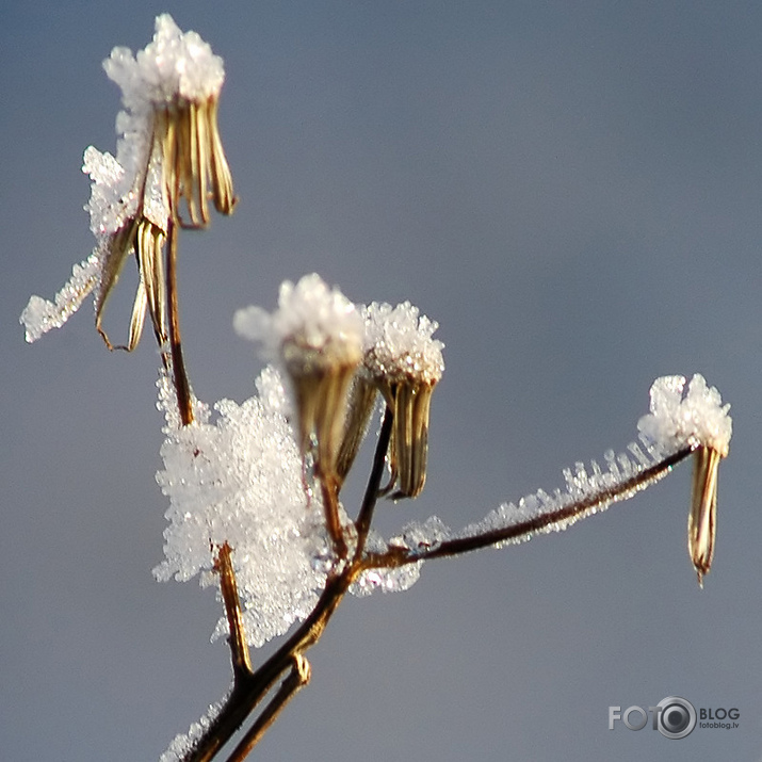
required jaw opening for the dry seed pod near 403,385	0.004 m
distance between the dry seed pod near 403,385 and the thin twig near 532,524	0.011 m
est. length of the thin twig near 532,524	0.020 m
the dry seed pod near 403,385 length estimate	0.011 m
